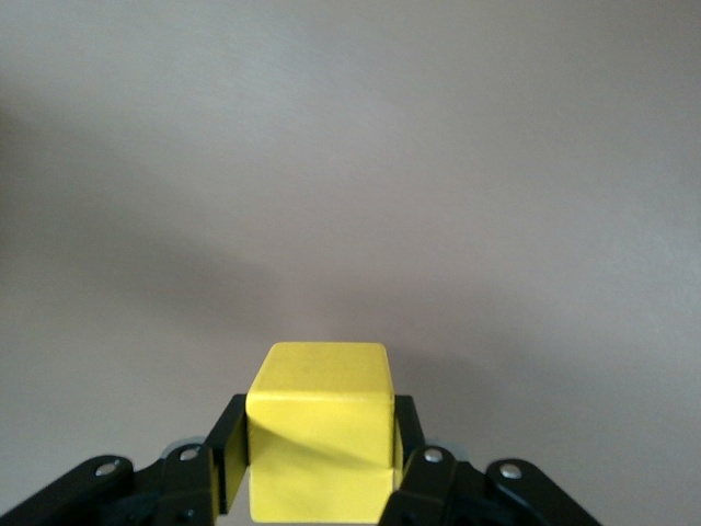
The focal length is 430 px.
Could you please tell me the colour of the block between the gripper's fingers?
The block is yellow.
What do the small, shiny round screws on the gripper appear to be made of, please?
They appear to be made of metal.
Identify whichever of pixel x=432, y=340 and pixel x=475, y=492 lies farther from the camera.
Pixel x=432, y=340.
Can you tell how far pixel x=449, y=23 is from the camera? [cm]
About 26.4 centimetres.
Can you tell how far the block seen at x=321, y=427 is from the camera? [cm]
About 13.7 centimetres.
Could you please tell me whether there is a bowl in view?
No, there is no bowl in view.
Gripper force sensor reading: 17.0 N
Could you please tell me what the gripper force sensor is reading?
It reads 17.0 N.
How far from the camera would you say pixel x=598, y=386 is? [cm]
About 29.6 centimetres.
